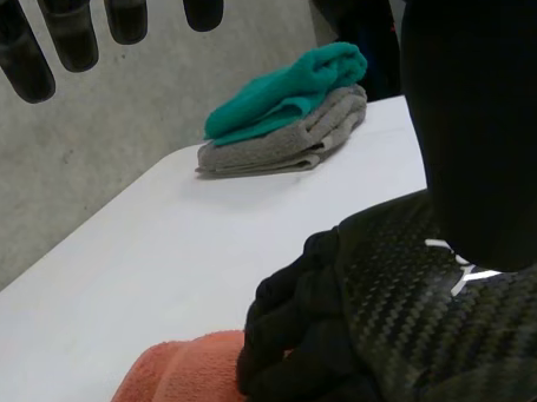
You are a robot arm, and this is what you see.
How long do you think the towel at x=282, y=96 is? 24.4cm
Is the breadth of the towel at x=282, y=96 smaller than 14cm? yes
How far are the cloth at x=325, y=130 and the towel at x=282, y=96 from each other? 6.7cm
